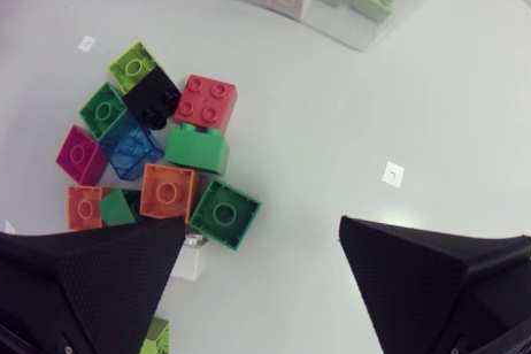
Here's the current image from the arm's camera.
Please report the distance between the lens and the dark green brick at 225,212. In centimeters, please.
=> About 14.9 cm from the camera.
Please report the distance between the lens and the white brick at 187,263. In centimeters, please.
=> About 13.0 cm from the camera.
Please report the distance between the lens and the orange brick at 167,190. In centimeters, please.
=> About 15.0 cm from the camera.
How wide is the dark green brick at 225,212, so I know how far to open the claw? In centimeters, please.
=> Close to 3.2 cm.
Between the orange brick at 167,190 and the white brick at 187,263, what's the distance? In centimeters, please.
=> ~4.6 cm
